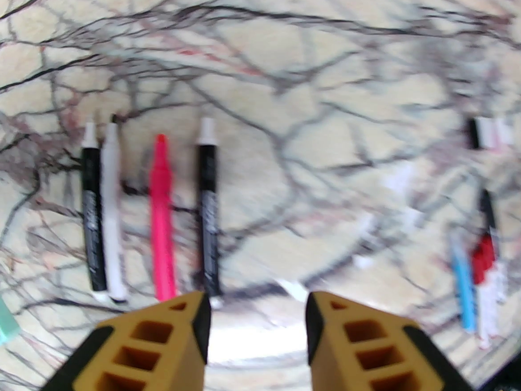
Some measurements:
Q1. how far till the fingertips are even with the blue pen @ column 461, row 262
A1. In the gripper's forward direction, the gap from the tips to the blue pen @ column 461, row 262 measures 7.5 centimetres.

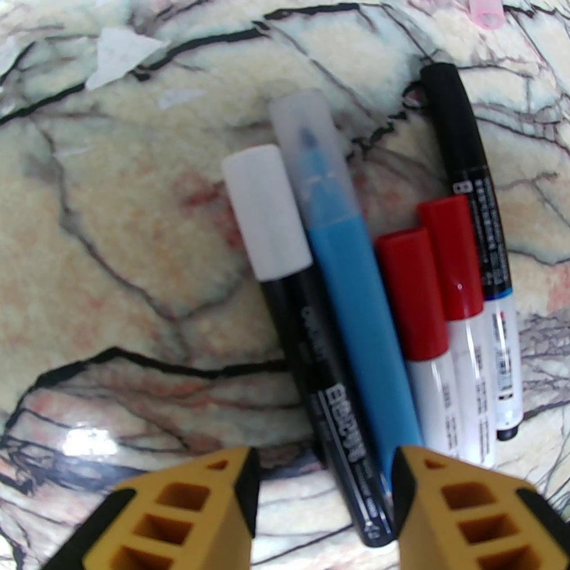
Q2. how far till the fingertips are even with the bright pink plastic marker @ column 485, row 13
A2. In the gripper's forward direction, the gap from the tips to the bright pink plastic marker @ column 485, row 13 measures 9.3 centimetres.

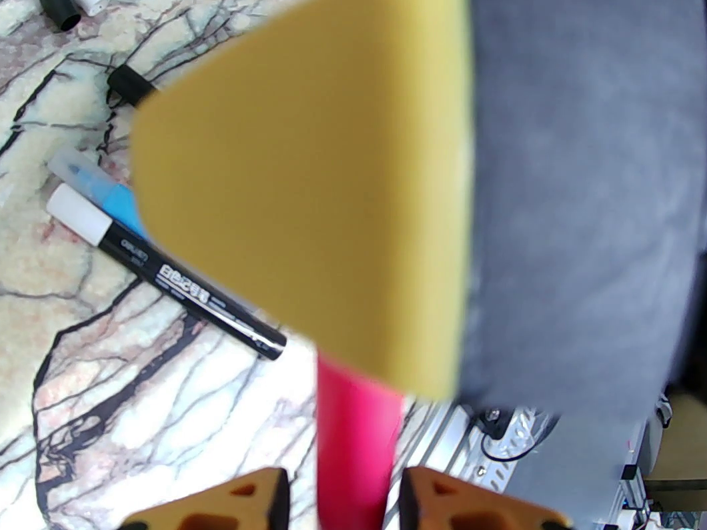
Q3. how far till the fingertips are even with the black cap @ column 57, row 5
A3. In the gripper's forward direction, the gap from the tips to the black cap @ column 57, row 5 measures 15.6 centimetres.

